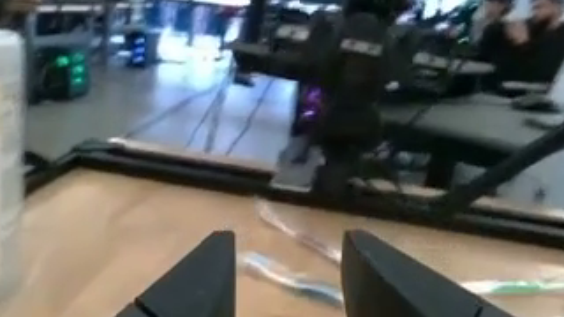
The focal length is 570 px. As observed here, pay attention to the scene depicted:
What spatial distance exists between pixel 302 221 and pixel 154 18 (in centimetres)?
529.8

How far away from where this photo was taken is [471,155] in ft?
3.50

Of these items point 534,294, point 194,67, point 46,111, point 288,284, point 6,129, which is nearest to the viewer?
point 6,129

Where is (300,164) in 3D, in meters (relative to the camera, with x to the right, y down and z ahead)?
(0.025, 0.009, 0.854)

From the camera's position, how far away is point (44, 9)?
4.76 m

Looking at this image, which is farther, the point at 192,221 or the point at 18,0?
the point at 18,0

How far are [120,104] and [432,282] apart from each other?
16.560 ft

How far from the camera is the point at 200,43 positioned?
5703mm

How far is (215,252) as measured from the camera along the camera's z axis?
0.09 meters

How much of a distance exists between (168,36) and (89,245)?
5.36 meters

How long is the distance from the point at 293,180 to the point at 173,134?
3.49m

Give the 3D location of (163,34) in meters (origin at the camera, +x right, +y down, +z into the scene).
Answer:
(-1.210, -1.254, 5.661)

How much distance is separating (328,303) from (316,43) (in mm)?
255

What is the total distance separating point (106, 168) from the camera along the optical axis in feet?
2.58

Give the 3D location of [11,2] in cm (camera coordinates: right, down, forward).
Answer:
(-222.1, -127.9, 447.0)

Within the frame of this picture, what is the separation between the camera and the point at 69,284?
0.49 m

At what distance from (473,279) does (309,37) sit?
305 millimetres

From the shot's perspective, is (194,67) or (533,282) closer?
(533,282)

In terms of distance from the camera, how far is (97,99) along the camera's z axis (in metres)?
4.93

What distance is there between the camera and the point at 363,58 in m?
0.58

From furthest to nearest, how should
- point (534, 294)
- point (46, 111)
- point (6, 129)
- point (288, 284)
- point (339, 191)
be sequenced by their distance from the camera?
point (46, 111) > point (339, 191) > point (534, 294) > point (288, 284) > point (6, 129)

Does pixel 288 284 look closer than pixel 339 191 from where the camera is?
Yes

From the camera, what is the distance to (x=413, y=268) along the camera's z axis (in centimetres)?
9.0
